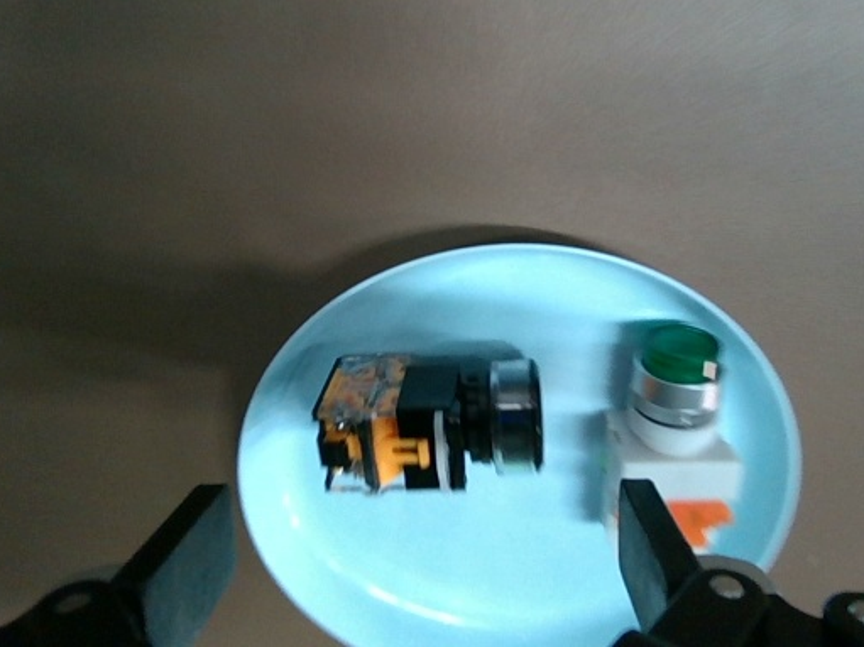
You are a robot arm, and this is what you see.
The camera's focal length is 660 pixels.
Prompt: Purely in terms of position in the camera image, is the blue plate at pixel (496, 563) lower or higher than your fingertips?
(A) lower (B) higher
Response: (A)

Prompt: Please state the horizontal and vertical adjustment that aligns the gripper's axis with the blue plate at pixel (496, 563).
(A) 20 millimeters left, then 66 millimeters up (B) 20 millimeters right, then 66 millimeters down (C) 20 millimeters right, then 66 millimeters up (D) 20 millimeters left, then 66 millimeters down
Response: (B)

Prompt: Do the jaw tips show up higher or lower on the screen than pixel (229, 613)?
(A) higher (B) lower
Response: (A)

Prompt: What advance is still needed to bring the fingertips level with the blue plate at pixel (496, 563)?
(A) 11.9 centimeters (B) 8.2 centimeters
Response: (B)

